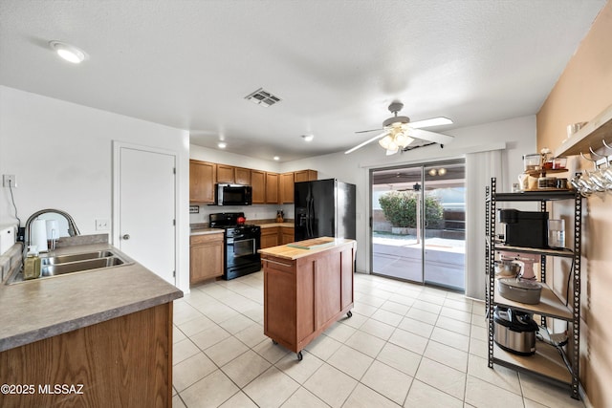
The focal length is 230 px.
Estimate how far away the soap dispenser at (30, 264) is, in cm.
135.1
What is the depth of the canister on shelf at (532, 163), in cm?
187.8
